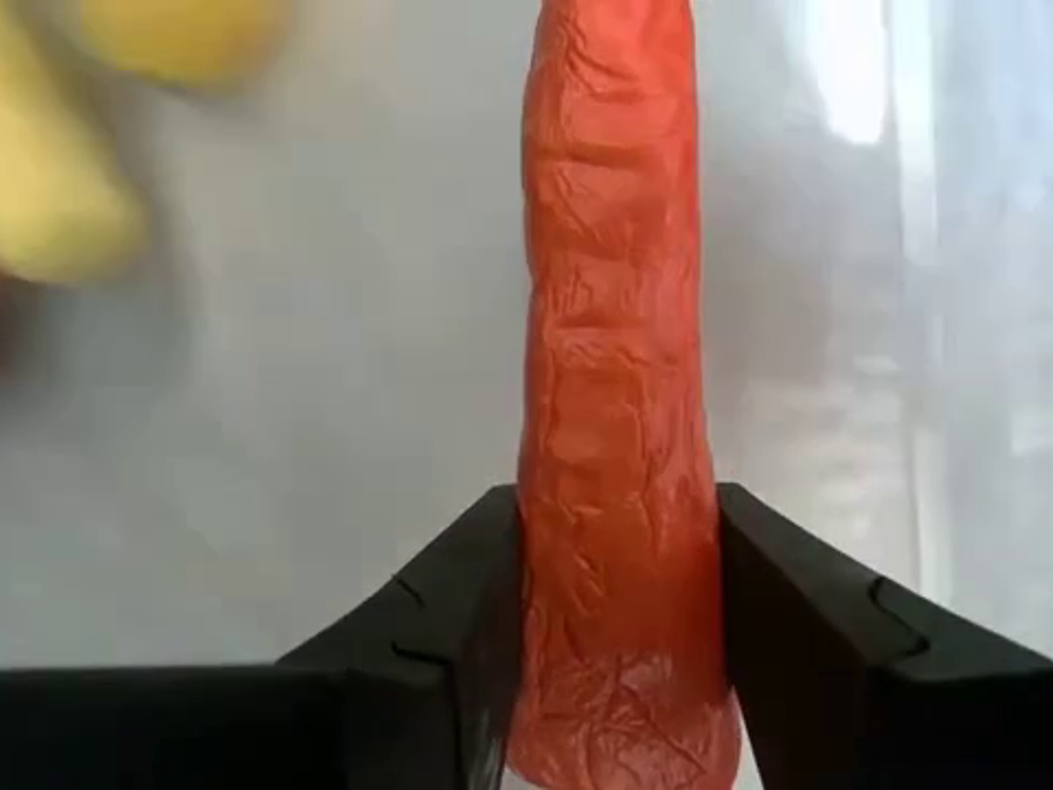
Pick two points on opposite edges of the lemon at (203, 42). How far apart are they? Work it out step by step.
Real size ~ 4.6 cm
Edges: (86, 42), (270, 42)
Size in the image = 270 - 86 = 184 px
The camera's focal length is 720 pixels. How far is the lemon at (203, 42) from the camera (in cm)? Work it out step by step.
Distance from the camera = focal length * real size / size in the image = 720 * 4.6 / 184 = 18.0 cm
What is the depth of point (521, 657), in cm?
9.0
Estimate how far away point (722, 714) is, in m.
0.089
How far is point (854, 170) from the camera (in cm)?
17.4
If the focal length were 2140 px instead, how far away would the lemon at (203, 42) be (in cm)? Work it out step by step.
Distance from the camera = focal length * real size / size in the image = 2140 * 4.6 / 184 = 53.5 cm
